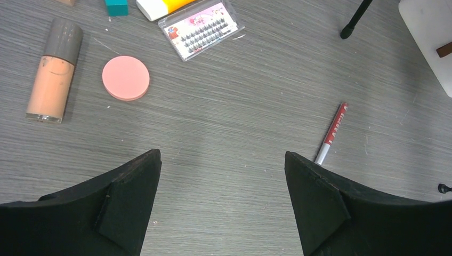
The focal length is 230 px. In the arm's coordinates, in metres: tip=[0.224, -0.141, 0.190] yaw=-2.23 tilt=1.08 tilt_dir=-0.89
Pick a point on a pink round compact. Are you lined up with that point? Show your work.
Pink round compact: pixel (126, 78)
Where the gripper would land if lowered vertically: (173, 161)
Gap right in the image ≈ -0.064 m
Gap up in the image ≈ 0.101 m
Image right, in the arm's axes = (cos(yaw), sin(yaw)) = (cos(-2.23), sin(-2.23)) = (-0.612, -0.790)
Image up, in the arm's axes = (-sin(yaw), cos(yaw)) = (0.790, -0.612)
Move = gap right × image right + gap up × image up = -0.064 × (-0.612, -0.790) + 0.101 × (0.790, -0.612) = (0.119, -0.011) m
Goal = tip + move = (0.224, -0.141) + (0.119, -0.011) = (0.343, -0.152) m
Distance to move = √(0.119² + (-0.011)²) = 0.120 m
Lined up (within 0.02 m)? 0.120 ≥ 0.02, so no
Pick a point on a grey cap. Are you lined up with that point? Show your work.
Grey cap: pixel (65, 37)
Where the gripper would land if lowered vertically: (173, 161)
Gap right in the image ≈ -0.130 m
Gap up in the image ≈ 0.137 m
Image right, in the arm's axes = (cos(yaw), sin(yaw)) = (cos(-2.23), sin(-2.23)) = (-0.612, -0.790)
Image up, in the arm's axes = (-sin(yaw), cos(yaw)) = (0.790, -0.612)
Move = gap right × image right + gap up × image up = -0.130 × (-0.612, -0.790) + 0.137 × (0.790, -0.612) = (0.188, 0.019) m
Goal = tip + move = (0.224, -0.141) + (0.188, 0.019) = (0.412, -0.122) m
Distance to move = √(0.188² + 0.019²) = 0.189 m
Lined up (within 0.02 m)? 0.189 ≥ 0.02, so no
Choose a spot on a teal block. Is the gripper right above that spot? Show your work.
Teal block: pixel (121, 10)
Where the gripper would land if lowered vertically: (173, 161)
Gap right in the image ≈ -0.075 m
Gap up in the image ≈ 0.192 m
Image right, in the arm's axes = (cos(yaw), sin(yaw)) = (cos(-2.23), sin(-2.23)) = (-0.612, -0.790)
Image up, in the arm's axes = (-sin(yaw), cos(yaw)) = (0.790, -0.612)
Move = gap right × image right + gap up × image up = -0.075 × (-0.612, -0.790) + 0.192 × (0.790, -0.612) = (0.198, -0.058) m
Goal = tip + move = (0.224, -0.141) + (0.198, -0.058) = (0.422, -0.199) m
Distance to move = √(0.198² + (-0.058)²) = 0.206 m
Lined up (within 0.02 m)? 0.206 ≥ 0.02, so no
